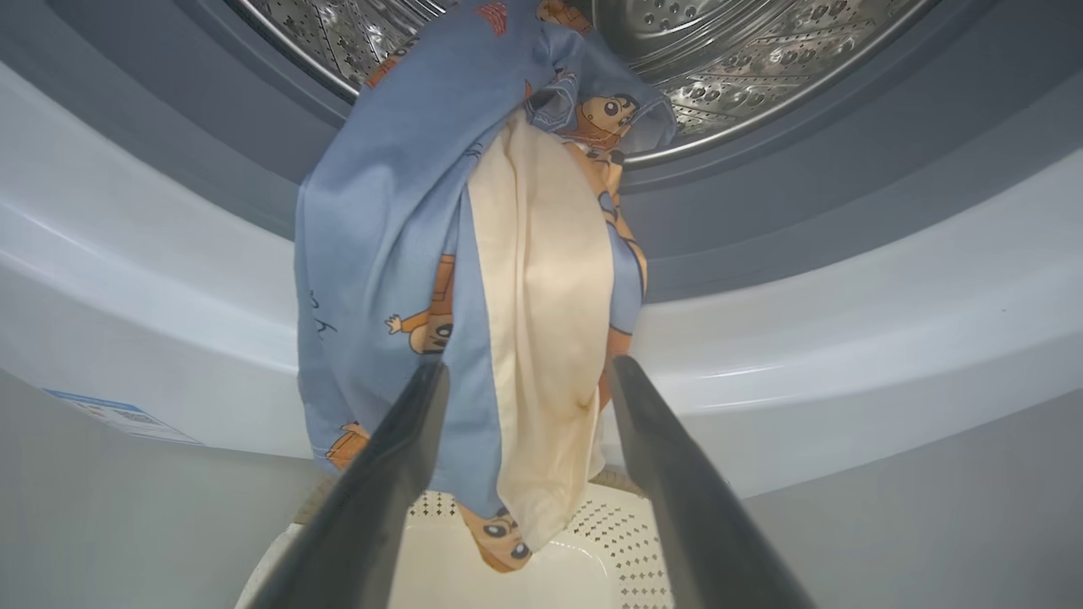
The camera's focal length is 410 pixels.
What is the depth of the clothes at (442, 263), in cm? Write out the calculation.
Physical size ≈ 12.5 cm
Edges: (296, 227), (638, 312)
Size in the image = √((638 − 296)² + (312 − 227)²) = 352 px
Distance = focal length × physical size / size in the image = 410 × 12.5 / 352 = 14.6 cm
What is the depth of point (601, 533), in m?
0.364
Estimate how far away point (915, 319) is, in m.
0.165
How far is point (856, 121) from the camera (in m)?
0.141
